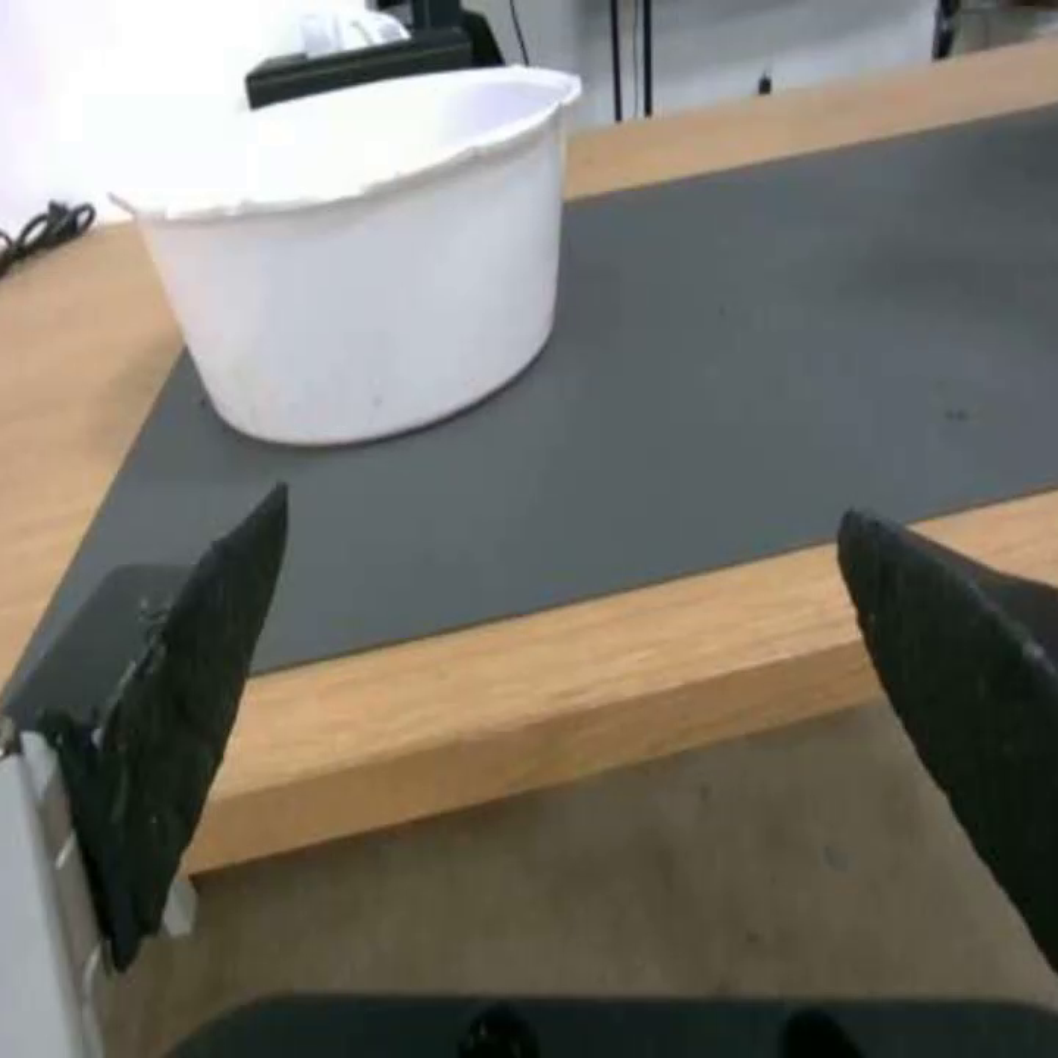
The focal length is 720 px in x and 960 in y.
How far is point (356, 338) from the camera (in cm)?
29.3
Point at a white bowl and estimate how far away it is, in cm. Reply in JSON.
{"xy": [356, 240], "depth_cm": 27.0}
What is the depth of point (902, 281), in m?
0.381
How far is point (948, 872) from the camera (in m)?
1.042
